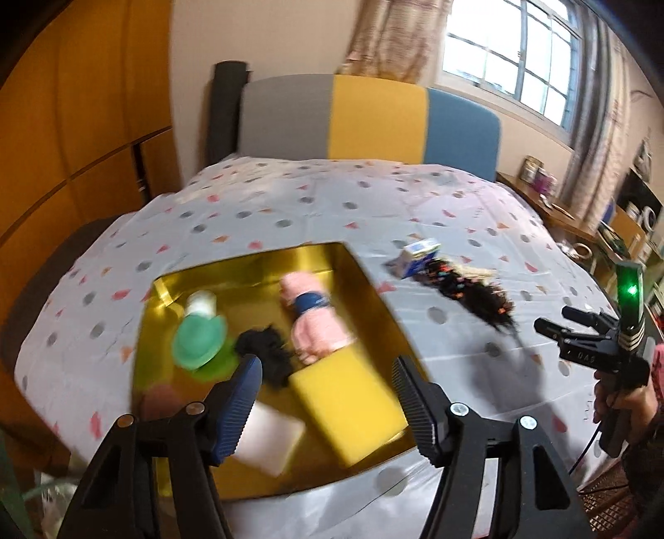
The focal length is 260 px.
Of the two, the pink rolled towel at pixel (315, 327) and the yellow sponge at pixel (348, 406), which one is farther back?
the pink rolled towel
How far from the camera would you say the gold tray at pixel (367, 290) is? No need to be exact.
31 centimeters
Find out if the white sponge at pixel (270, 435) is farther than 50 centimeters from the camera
no
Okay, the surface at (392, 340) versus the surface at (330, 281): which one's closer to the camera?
the surface at (392, 340)
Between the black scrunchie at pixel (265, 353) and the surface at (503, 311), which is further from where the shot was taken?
the surface at (503, 311)
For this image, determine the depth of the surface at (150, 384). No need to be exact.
22 centimeters
